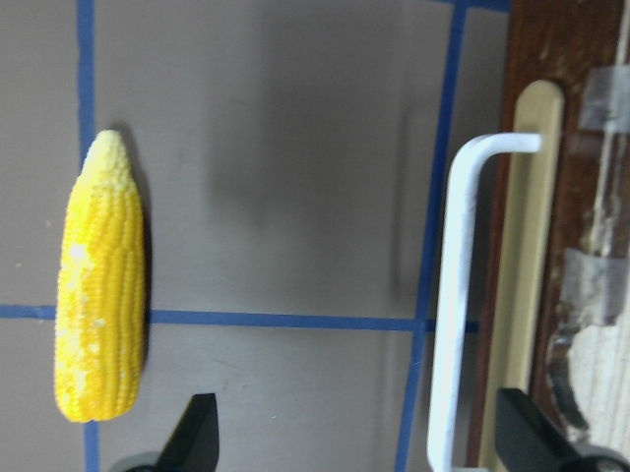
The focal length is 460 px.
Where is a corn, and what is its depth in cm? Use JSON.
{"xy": [97, 296], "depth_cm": 27.4}
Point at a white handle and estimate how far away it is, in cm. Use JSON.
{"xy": [458, 296], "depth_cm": 19.3}
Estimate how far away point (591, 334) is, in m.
0.168
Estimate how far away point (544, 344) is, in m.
0.184
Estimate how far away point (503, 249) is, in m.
0.208
